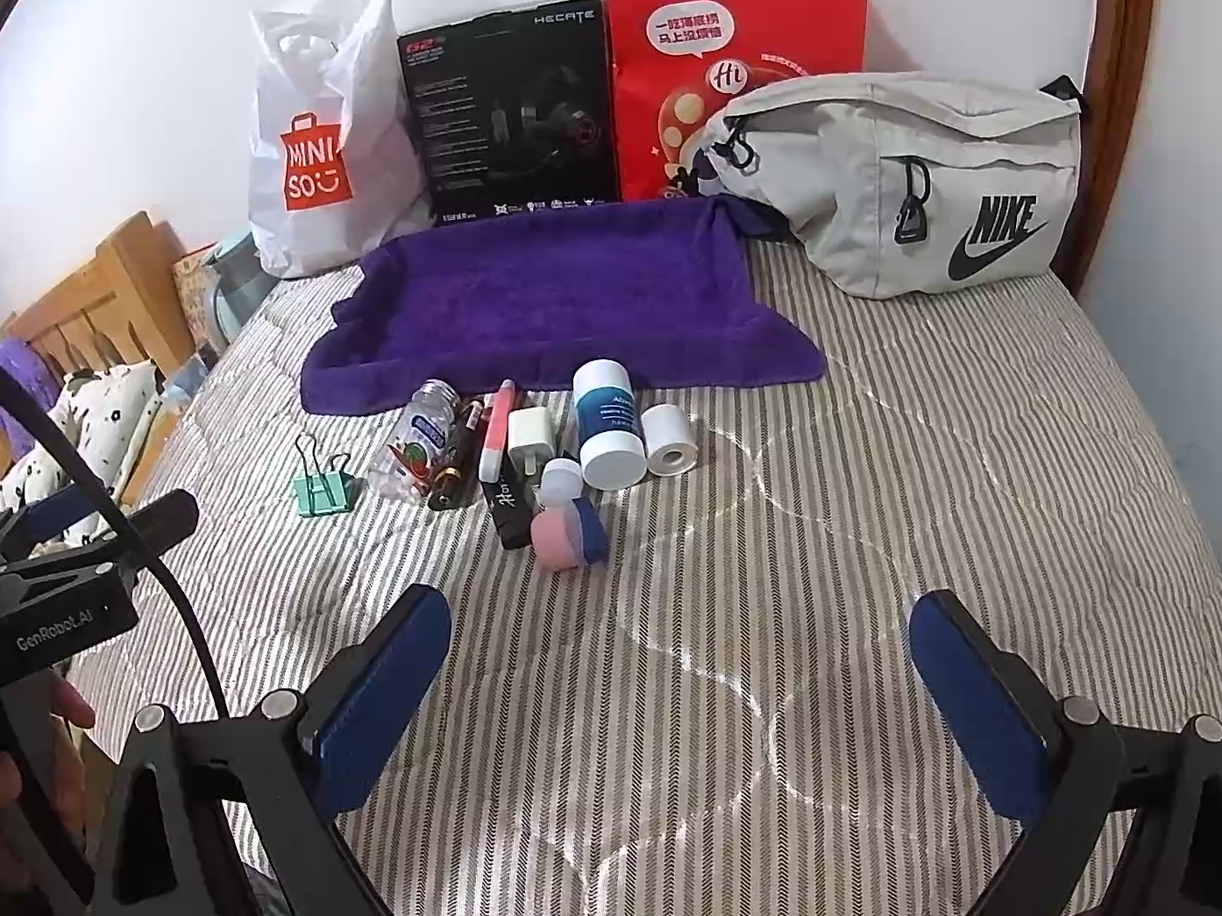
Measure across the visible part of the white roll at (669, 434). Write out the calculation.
Physical size ≈ 4.1 cm
Endpoints: (665, 404), (675, 475)
Size in the image = √((675 − 665)² + (475 − 404)²) = 72 px
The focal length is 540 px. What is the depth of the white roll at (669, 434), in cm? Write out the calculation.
Depth = focal length × physical size / size in the image = 540 × 4.1 / 72 = 30.8 cm
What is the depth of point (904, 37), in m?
0.436
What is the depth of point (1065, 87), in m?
0.418
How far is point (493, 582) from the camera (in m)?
0.265
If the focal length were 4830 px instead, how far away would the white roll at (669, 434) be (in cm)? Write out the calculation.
Depth = focal length × physical size / size in the image = 4830 × 4.1 / 72 = 275.0 cm
